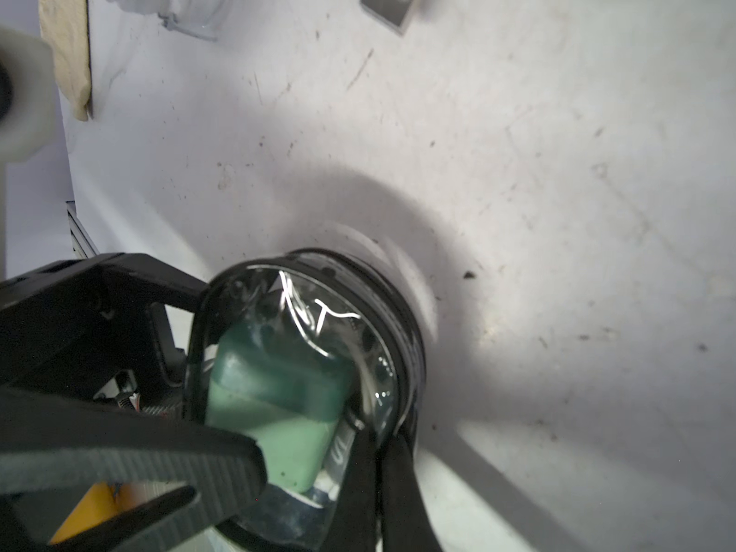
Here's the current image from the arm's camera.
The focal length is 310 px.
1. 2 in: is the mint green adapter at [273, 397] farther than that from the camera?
Yes.
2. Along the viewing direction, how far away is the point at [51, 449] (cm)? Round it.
6 cm.
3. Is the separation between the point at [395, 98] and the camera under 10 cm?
Yes.
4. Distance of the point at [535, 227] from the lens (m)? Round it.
0.07 m.
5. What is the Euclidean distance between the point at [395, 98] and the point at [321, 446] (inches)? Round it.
4 in.
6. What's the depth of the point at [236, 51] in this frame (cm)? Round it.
13 cm.
